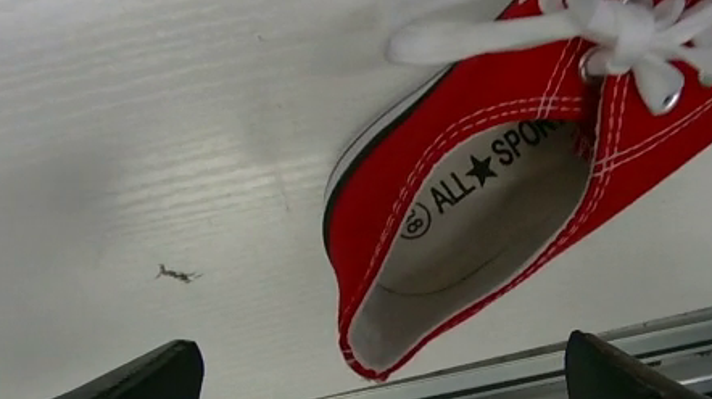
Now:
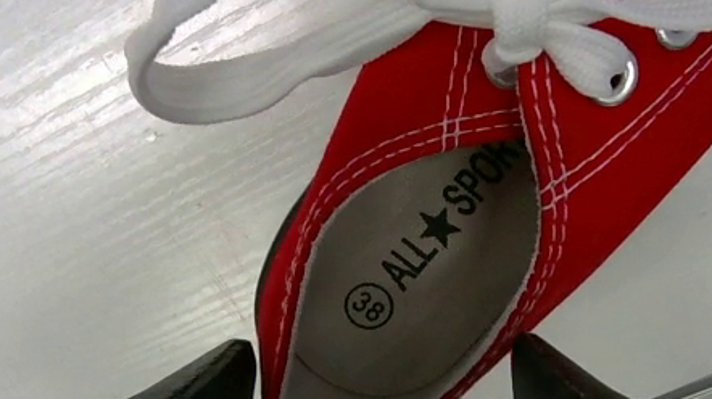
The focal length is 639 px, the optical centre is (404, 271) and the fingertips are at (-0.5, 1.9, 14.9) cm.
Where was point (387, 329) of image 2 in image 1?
[421, 240]
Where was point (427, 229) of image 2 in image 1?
[472, 169]
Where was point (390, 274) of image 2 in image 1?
[435, 198]
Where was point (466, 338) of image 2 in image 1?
[479, 258]
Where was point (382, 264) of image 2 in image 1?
[431, 190]
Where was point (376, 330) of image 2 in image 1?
[412, 240]
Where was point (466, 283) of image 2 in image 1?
[492, 217]
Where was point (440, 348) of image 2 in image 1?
[456, 263]
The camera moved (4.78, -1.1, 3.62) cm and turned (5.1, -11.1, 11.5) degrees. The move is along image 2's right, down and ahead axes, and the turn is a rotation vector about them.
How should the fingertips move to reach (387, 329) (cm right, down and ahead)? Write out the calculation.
Match in image 1: (421, 240)
Lens distortion: small
Without the rotation = (421, 240) rotated by (-5.1, 11.1, -11.5) degrees = (545, 281)
Shift in x = 545 − 387 = 158 px
Pixels from centre = 545 − 404 = 141 px
Depth = (focal length × move right − pixels from centre × move ahead) / shift = (639 × 4.78 − 141 × 3.62) / 158 = (3054.42 − 510.42) / 158 = 2544 / 158 = 16.1 cm
Right of the camera = (x − centre x) × depth / focal length = (387 − 404) × 16.1 / 639 = -0.4 cm
Down from the camera = (y − centre y) × depth / focal length = (329 − 271) × 16.1 / 639 = 1.5 cm
From the fingertips = (right, down, depth) − fingertips = (-0.4, 1.5, 16.1) − (-0.5, 1.9, 14.9) = (0.1, -0.4, 1.2) cm
Between the fingers? maybe
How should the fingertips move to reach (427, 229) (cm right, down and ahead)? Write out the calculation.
Match in image 1: (472, 169)
Lens distortion: small
Without the rotation = (472, 169) rotated by (-5.1, 11.1, -11.5) degrees = (582, 199)
Shift in x = 582 − 427 = 155 px
Pixels from centre = 582 − 404 = 178 px
Depth = (focal length × move right − pixels from centre × move ahead) / shift = (639 × 4.78 − 178 × 3.62) / 155 = (3054.42 − 644.36) / 155 = 2410.06 / 155 = 15.5 cm
Right of the camera = (x − centre x) × depth / focal length = (427 − 404) × 15.5 / 639 = 0.6 cm
Down from the camera = (y − centre y) × depth / focal length = (229 − 271) × 15.5 / 639 = -1.0 cm
From the fingertips = (right, down, depth) − fingertips = (0.6, -1.0, 15.5) − (-0.5, 1.9, 14.9) = (1.1, -2.9, 0.6) cm
Between the fingers? no
